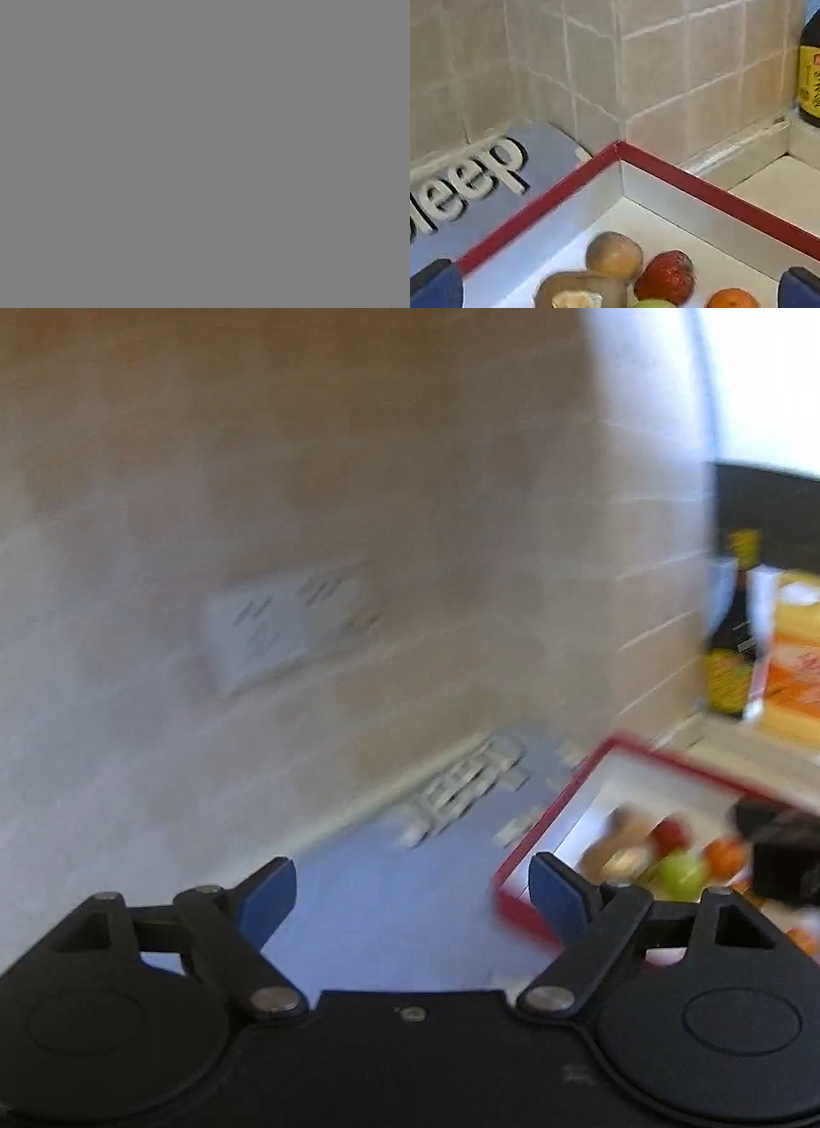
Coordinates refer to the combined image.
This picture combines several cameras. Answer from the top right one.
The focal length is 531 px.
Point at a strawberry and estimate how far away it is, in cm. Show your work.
Location: (666, 277)
Endpoints: (643, 271), (696, 281)
Size in the image = sqrt((696 - 643)^2 + (281 - 271)^2) = 54 px
True size ≈ 4.1 cm
Distance from the camera = focal length * true size / size in the image = 531 * 4.1 / 54 = 40.3 cm
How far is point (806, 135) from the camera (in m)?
0.600
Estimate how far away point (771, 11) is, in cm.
52.8
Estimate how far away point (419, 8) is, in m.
0.485
